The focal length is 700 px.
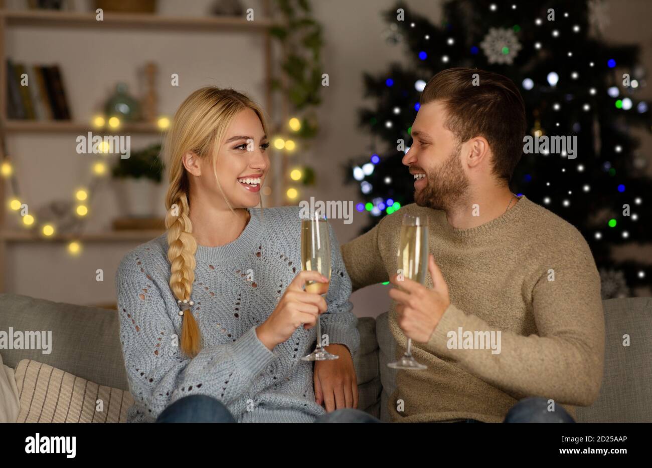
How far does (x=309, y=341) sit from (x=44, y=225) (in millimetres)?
2477

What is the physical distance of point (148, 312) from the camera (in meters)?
1.57

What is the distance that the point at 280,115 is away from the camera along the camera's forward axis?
4043mm

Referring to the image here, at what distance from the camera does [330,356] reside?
1.42m

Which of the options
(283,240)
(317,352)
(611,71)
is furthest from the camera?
(611,71)

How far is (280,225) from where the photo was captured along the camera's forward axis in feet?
6.01

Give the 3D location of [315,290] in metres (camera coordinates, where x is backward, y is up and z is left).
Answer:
(-1.36, -0.11, 0.02)

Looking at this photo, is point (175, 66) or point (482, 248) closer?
point (482, 248)

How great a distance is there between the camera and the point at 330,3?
4.02 meters

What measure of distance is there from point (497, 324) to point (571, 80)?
5.86 feet

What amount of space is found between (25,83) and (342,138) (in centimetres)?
174

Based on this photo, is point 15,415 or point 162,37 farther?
point 162,37

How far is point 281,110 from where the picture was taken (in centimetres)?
404

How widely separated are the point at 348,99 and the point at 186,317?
8.84ft

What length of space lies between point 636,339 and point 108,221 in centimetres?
292

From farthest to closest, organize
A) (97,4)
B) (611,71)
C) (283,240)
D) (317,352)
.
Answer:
1. (97,4)
2. (611,71)
3. (283,240)
4. (317,352)

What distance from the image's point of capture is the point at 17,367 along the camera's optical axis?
192cm

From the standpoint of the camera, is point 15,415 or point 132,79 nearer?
point 15,415

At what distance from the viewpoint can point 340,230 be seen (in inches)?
159

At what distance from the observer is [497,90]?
1.72 m

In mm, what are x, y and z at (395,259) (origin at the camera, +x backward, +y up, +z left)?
(-1812, -67, -180)

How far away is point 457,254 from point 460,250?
13mm

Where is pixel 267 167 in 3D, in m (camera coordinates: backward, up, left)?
(-1.75, 0.17, 0.15)
